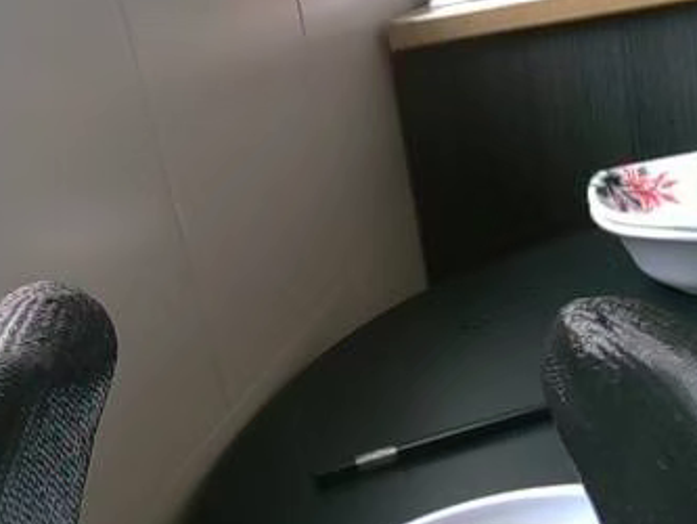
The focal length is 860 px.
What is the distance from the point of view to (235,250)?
48.3 centimetres

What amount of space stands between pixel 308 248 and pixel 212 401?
15.5 centimetres

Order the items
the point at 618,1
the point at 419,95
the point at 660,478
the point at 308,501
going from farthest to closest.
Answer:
the point at 419,95 → the point at 618,1 → the point at 308,501 → the point at 660,478

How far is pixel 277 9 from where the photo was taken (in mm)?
548

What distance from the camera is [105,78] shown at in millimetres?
380

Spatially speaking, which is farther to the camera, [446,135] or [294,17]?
[446,135]

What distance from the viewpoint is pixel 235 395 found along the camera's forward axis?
0.48 m

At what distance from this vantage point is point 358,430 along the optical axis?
0.44 meters

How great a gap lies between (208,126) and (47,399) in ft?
1.30

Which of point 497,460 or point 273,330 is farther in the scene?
point 273,330

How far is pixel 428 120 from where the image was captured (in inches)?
30.15

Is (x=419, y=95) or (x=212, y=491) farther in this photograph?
(x=419, y=95)

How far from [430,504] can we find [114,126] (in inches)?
8.75

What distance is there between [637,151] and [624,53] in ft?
0.27

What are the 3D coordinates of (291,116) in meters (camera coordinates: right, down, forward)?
(-0.038, -0.097, 0.560)

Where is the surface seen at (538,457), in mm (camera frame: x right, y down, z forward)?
(85, 89, 393)

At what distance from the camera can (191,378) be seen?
435 mm

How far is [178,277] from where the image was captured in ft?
1.41

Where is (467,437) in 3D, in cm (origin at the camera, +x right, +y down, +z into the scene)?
(5.7, 8.4, 41.6)

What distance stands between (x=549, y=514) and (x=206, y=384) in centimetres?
20.8

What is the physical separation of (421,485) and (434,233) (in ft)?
1.45

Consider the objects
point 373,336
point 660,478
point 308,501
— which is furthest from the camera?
point 373,336

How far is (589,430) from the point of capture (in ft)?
0.31
